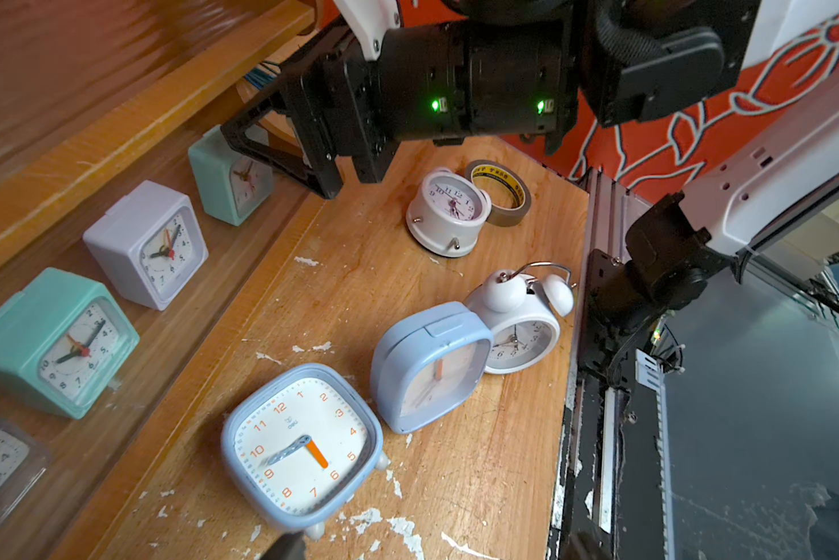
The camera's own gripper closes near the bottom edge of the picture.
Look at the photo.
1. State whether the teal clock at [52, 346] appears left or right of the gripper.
left
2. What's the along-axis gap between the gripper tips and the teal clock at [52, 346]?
around 112 mm
